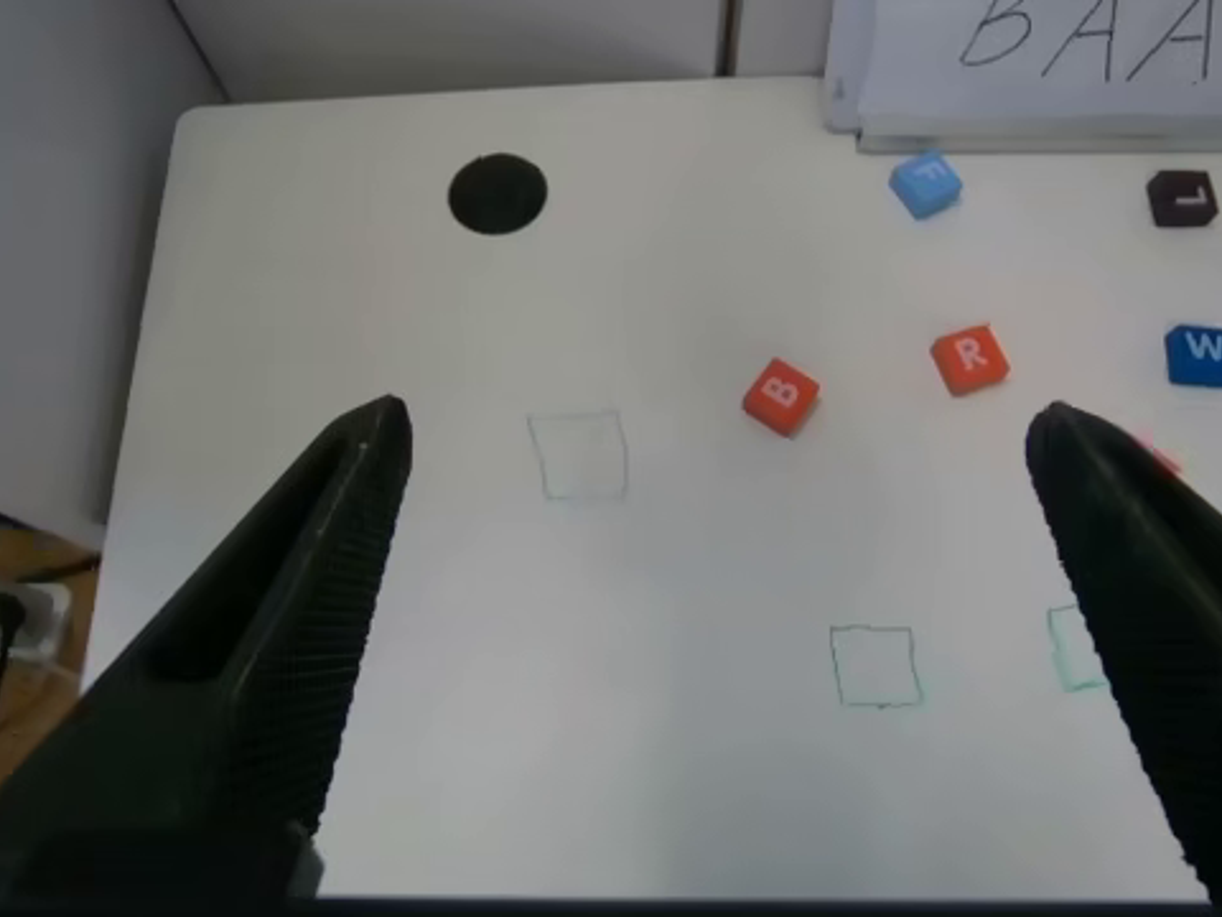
Prompt: width of the green-outlined square seen at x=871, y=650 (centimeters)?
Response: About 4.0 cm, judging by the image.

Prompt: Looking at this photo, what's the depth of the green-outlined square seen at x=871, y=650 (centimeters)?
Response: I'd estimate 39.7 cm.

